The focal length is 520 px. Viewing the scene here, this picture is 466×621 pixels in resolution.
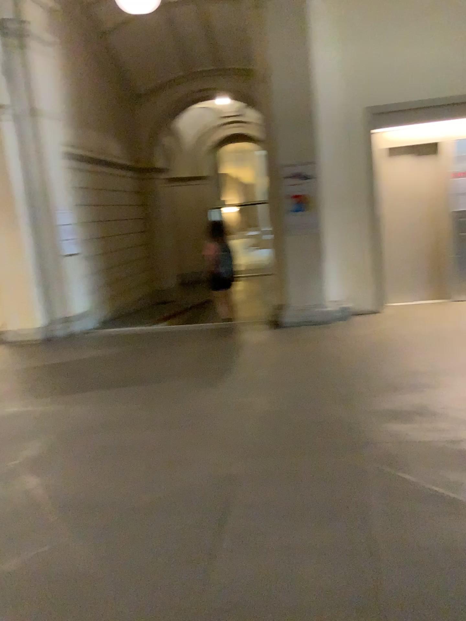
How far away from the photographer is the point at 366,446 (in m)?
3.26

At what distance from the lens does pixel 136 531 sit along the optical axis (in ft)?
8.60

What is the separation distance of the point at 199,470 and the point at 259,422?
774 mm

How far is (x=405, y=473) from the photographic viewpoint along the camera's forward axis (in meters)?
2.91

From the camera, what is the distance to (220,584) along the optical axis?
86.3 inches

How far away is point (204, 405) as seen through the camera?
430 cm

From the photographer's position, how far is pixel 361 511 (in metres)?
2.59

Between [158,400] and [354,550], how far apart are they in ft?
8.31

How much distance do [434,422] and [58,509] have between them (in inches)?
96.8

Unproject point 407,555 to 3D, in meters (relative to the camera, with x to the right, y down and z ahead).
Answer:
(0.77, 1.10, 2.25)

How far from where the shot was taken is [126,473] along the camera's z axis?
3240mm

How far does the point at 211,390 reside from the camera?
4656 millimetres

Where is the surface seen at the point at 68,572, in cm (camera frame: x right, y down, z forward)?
(-75, 123, 236)

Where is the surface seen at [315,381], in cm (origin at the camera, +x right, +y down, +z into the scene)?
(74, 68, 458)

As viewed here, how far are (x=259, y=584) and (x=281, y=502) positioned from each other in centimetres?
61

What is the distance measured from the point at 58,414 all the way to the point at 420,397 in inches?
117

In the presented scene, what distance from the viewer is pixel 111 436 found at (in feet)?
12.5
